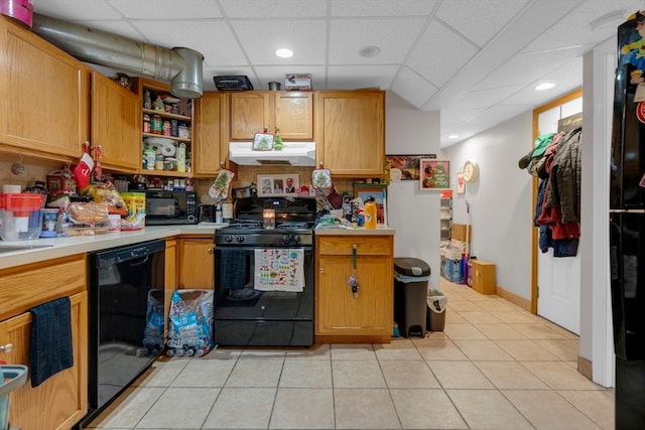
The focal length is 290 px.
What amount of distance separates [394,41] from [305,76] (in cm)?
84

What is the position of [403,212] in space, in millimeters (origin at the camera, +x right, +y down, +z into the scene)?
(844, -21, 3035)

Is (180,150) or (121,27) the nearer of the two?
(121,27)

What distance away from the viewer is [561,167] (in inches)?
91.0

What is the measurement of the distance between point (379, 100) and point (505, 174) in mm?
2023

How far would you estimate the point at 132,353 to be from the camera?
1742 millimetres

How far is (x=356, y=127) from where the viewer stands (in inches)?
104

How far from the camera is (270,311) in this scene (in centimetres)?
224

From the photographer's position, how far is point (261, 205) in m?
2.81

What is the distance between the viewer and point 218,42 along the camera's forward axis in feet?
6.81

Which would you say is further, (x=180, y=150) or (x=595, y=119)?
(x=180, y=150)

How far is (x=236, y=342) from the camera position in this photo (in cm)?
225

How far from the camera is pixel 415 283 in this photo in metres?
2.43

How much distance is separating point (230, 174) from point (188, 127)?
1.90ft

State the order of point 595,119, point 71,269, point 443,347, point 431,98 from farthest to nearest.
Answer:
point 431,98, point 443,347, point 595,119, point 71,269

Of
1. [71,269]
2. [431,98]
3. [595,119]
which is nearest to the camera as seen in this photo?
[71,269]

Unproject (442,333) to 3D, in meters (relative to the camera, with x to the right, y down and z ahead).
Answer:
(1.05, 1.04, 2.54)

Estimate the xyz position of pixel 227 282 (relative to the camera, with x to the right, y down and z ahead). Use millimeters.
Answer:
(-723, 513, 2217)

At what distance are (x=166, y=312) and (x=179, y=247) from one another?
0.49 m

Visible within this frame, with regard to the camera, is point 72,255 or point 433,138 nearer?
point 72,255

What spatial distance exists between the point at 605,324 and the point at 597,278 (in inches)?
11.1

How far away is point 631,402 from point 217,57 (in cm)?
291

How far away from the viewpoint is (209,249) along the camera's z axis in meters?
2.31
